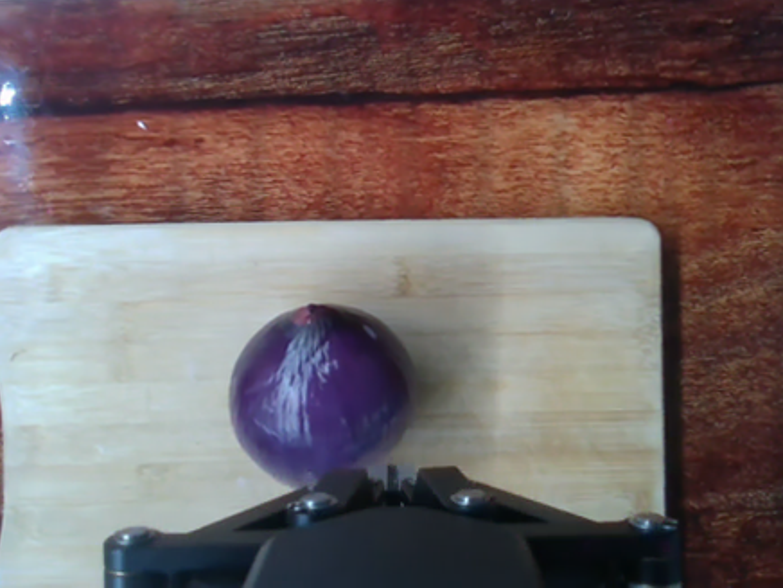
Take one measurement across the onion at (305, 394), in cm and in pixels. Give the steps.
Physical size ≈ 8.2 cm
Edges: (232, 420), (409, 360)
Apparent size = √((409 - 232)² + (420 - 360)²) = 187 px
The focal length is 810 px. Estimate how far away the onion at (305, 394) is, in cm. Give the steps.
Depth = focal length × physical size / apparent size = 810 × 8.2 / 187 = 35.5 cm
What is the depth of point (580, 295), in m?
0.413
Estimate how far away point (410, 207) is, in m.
0.428
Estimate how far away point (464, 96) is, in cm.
42.9
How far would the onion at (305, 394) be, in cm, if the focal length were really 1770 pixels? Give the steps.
Depth = focal length × physical size / apparent size = 1770 × 8.2 / 187 = 77.6 cm
